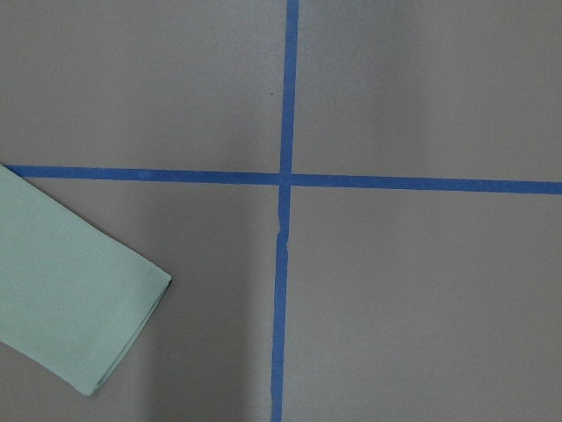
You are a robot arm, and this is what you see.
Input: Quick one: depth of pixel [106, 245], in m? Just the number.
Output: 0.351
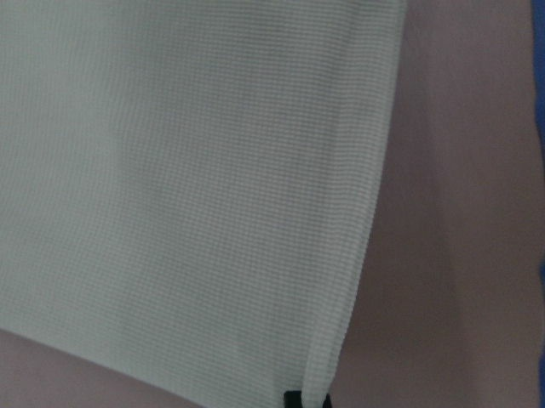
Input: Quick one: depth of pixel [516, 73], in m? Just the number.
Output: 0.163
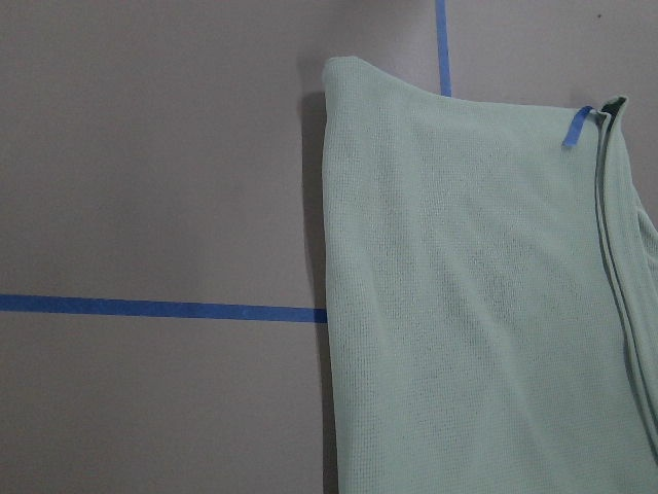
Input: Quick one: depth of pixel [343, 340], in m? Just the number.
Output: 0.330
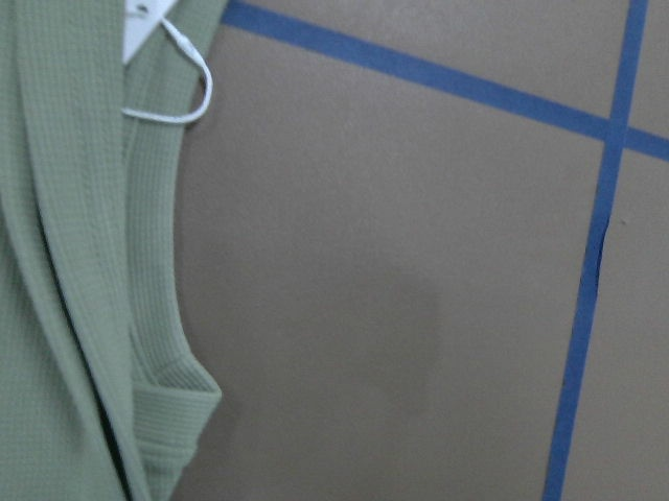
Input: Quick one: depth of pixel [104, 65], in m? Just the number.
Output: 0.168
